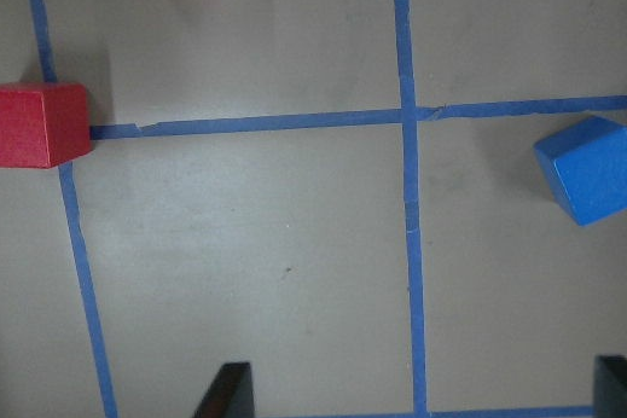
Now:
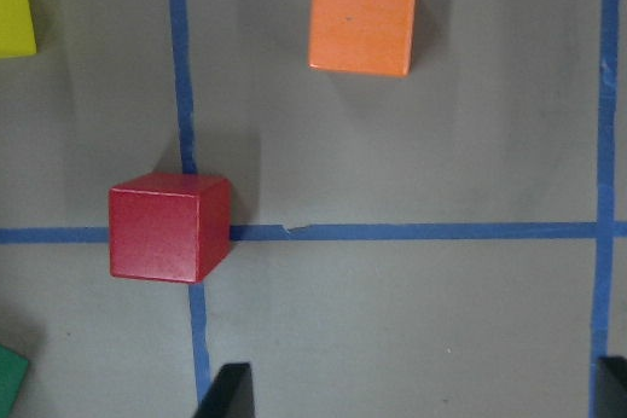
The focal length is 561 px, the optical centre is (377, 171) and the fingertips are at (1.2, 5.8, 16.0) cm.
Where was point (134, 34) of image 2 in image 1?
out of view
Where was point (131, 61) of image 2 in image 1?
out of view
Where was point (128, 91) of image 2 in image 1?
out of view
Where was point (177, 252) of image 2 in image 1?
[31, 142]
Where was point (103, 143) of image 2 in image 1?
out of view
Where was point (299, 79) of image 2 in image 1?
out of view
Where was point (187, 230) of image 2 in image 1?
[37, 121]
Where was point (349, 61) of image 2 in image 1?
out of view
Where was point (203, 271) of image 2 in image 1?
[58, 158]
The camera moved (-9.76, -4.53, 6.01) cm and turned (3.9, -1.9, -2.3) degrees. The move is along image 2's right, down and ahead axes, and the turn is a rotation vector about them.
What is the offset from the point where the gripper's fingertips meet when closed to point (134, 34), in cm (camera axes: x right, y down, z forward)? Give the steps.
In image 1: out of view, so can't triangulate
Depth ≈ 32.2 cm
Right of the camera = (x - centre x) · depth / focal length = (134 - 377) · 32.2 / 561 = -13.9 cm
Down from the camera = (y - centre y) · depth / focal length = (34 - 171) · 32.2 / 561 = -7.9 cm
Offset = (right, down, depth) - fingertips = (-13.9, -7.9, 32.2) - (1.2, 5.8, 16.0) = (-15.1, -13.7, 16.2) cm
Between the fingers? no
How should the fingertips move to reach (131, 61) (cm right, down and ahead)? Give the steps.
In image 1: out of view, so can't triangulate
Depth ≈ 32.5 cm
Right of the camera = (x - centre x) · depth / focal length = (131 - 377) · 32.5 / 561 = -14.3 cm
Down from the camera = (y - centre y) · depth / focal length = (61 - 171) · 32.5 / 561 = -6.4 cm
Offset = (right, down, depth) - fingertips = (-14.3, -6.4, 32.5) - (1.2, 5.8, 16.0) = (-15.5, -12.2, 16.5) cm
Between the fingers? no
